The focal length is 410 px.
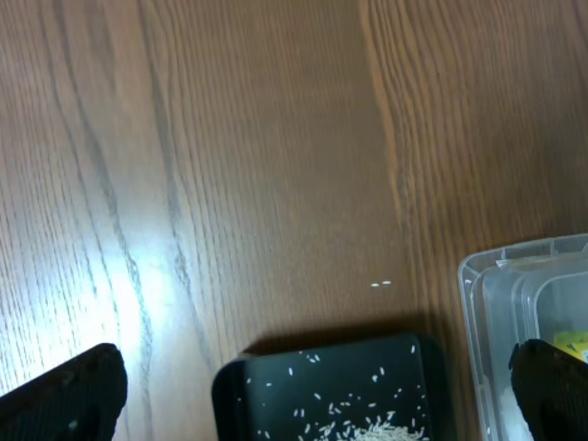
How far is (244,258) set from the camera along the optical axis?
36.4cm

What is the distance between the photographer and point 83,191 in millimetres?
366

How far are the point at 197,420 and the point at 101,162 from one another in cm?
24.2

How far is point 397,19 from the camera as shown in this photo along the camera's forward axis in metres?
0.36

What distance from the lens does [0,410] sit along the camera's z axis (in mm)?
66

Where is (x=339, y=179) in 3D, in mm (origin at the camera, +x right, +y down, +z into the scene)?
(41, -37, 363)

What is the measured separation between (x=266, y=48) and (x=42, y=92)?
20.1 cm

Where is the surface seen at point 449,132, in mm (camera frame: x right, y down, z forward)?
(141, -80, 362)

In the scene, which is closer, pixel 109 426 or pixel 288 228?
pixel 109 426

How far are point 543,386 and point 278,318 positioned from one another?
294mm

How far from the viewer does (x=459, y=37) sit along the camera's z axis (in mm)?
363

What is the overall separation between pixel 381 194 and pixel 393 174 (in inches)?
0.84

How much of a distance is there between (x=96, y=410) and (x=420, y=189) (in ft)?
1.06

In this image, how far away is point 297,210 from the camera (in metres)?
0.36

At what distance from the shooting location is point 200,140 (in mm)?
365

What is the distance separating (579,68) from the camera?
1.185 feet

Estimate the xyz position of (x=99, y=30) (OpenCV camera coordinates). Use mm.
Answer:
(-171, -168, 366)

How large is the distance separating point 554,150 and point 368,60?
0.19 meters

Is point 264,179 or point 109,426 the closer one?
point 109,426

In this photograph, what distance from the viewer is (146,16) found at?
0.37 m

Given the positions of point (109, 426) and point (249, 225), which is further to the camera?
point (249, 225)
